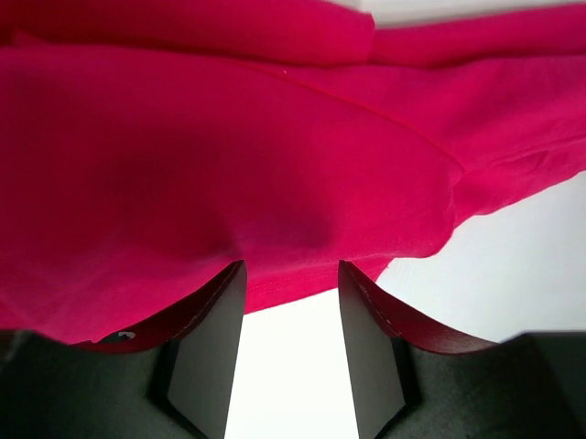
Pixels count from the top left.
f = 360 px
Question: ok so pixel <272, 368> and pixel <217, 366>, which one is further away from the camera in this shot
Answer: pixel <272, 368>

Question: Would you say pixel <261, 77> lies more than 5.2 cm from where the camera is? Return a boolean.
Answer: true

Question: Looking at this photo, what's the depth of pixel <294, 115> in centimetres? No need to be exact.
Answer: 13

